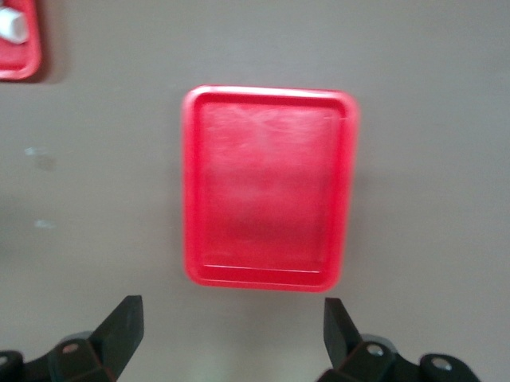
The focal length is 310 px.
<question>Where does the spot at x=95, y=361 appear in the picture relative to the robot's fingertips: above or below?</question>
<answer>below</answer>
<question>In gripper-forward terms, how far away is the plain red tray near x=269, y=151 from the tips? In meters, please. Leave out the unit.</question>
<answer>0.357</answer>
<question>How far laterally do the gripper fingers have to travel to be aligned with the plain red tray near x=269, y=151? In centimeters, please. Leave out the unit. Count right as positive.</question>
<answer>+3.5</answer>
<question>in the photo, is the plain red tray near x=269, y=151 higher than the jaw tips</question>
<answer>yes</answer>
